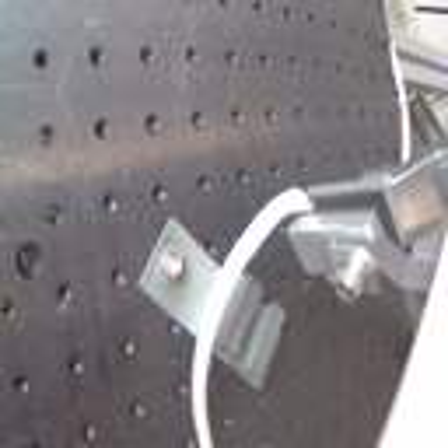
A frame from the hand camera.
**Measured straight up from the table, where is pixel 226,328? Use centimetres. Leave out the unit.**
2.5

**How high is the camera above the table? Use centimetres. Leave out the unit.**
15.4

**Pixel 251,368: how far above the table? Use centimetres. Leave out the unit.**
2.7

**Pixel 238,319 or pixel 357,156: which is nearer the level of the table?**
pixel 357,156

